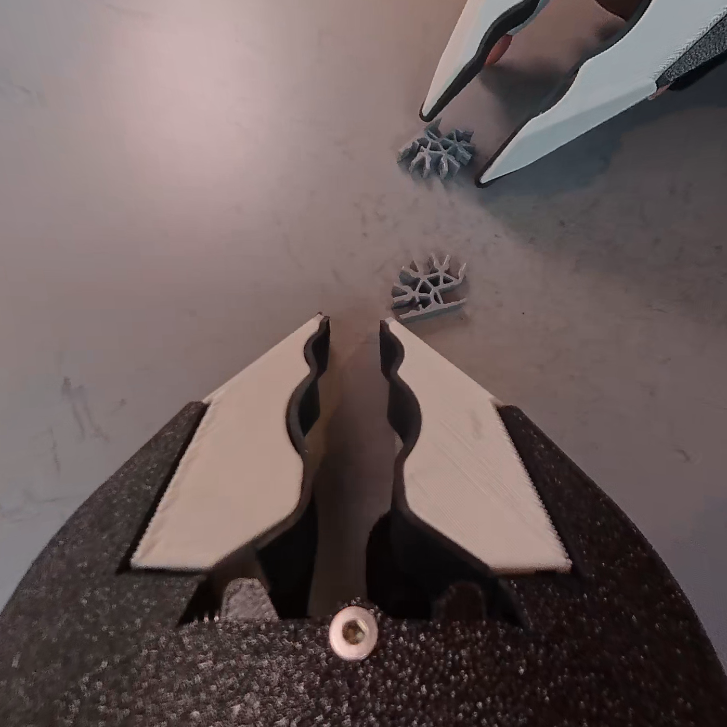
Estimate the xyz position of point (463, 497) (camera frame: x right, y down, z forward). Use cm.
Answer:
(1.8, 2.4, 7.4)

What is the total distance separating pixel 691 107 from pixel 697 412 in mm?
161

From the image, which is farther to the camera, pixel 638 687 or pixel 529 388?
pixel 529 388

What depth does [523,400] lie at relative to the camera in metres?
0.163

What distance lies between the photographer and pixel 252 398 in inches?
3.85

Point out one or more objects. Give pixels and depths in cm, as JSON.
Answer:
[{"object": "grey tabletop", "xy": [132, 84], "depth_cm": 17.4}]

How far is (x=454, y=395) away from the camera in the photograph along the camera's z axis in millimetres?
100

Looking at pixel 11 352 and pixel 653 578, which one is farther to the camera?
pixel 11 352

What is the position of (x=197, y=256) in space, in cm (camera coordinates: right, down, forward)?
(-6.3, -4.1, 15.9)

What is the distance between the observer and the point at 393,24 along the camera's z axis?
0.204 metres

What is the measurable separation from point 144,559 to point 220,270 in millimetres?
117

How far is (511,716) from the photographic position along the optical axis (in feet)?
0.147

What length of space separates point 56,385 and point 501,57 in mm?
242

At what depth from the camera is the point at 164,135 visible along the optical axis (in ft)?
0.558

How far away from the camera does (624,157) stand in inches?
7.97

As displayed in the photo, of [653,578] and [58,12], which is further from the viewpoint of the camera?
[58,12]

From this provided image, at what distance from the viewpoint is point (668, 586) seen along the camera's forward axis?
6.1cm

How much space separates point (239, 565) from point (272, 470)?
0.74 inches
